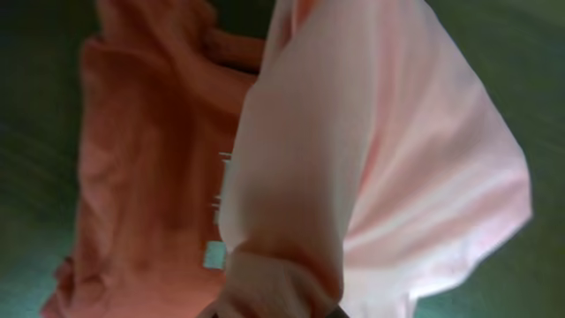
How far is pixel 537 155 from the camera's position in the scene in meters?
0.23

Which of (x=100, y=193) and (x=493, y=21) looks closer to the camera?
(x=100, y=193)

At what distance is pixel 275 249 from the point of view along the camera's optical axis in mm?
108

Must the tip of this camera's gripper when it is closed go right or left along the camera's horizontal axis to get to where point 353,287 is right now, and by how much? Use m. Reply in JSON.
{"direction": "right", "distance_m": 0.055}

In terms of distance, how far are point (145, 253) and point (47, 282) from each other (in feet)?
0.34

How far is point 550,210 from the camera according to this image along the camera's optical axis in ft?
0.76

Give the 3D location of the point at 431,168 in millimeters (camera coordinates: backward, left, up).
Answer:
(-221, -114, -7)

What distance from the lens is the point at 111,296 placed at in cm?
16.5

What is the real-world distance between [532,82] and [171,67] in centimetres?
27.5

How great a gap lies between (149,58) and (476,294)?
302mm

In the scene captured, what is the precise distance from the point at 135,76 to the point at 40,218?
128mm

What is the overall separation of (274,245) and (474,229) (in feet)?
0.65

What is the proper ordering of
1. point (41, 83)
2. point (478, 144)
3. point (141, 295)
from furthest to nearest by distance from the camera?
point (478, 144)
point (41, 83)
point (141, 295)

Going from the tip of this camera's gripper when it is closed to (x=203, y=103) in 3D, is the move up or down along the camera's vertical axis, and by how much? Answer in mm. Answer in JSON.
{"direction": "up", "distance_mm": 69}

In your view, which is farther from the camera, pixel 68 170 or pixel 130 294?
pixel 68 170

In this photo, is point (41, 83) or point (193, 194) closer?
point (193, 194)

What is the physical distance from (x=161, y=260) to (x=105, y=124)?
87 mm

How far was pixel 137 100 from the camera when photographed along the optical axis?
17.6cm

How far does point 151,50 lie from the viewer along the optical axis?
183mm

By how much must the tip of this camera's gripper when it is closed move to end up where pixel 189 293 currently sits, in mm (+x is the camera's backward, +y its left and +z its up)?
(-71, 54, -44)

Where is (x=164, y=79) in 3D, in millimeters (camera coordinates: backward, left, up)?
(-184, 76, 51)

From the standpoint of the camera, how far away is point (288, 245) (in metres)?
0.11

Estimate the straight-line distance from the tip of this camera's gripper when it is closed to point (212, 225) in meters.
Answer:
0.08

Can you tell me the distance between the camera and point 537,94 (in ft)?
0.75

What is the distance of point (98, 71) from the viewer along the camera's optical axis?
0.579 feet

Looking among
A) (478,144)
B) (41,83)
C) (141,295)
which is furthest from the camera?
(478,144)

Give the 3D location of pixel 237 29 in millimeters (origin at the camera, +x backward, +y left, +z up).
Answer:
(-207, 33, 94)
